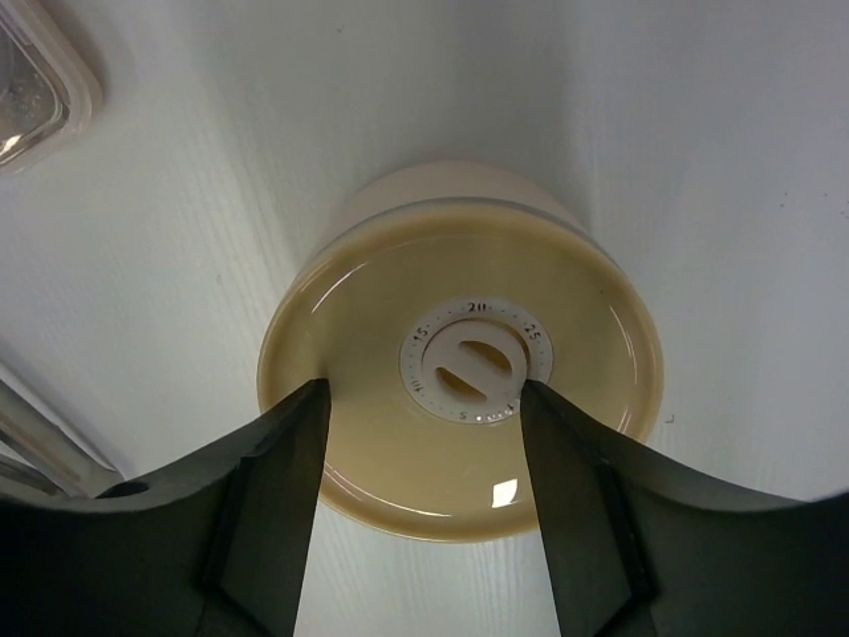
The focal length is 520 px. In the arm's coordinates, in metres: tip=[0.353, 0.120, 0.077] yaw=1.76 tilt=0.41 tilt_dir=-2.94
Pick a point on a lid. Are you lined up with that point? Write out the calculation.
Lid: pixel (48, 89)
Going straight down, the gripper lands at: (423, 391)
Offset right in the picture: about -0.112 m
Offset up in the picture: about 0.079 m
Picture right, in the arm's axes = (cos(yaw), sin(yaw)) = (cos(1.76), sin(1.76)) = (-0.188, 0.982)
Picture up, in the arm's axes = (-sin(yaw), cos(yaw)) = (-0.982, -0.188)
Move = offset right * picture right + offset up * picture up = -0.112 * (-0.188, 0.982) + 0.079 * (-0.982, -0.188) = (-0.057, -0.125) m
Target = tip + move = (0.353, 0.120) + (-0.057, -0.125) = (0.296, -0.005) m
Distance to move = sqrt((-0.057)^2 + (-0.125)^2) = 0.137 m
Lined up (within 0.02 m)? 0.137 >= 0.02, so no
